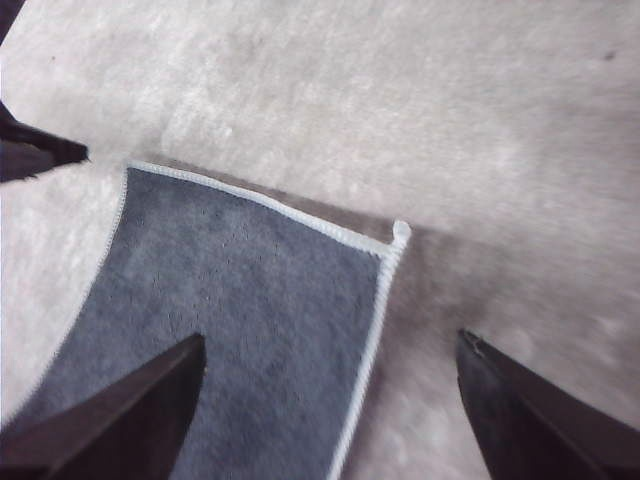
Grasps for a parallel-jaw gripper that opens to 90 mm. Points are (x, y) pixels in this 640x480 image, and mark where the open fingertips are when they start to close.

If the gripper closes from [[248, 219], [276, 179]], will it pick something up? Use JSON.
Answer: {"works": false, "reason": "slips"}

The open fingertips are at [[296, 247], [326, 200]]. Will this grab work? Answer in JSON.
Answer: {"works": true}

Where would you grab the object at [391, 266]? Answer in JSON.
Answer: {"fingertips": [[302, 250], [334, 199]]}

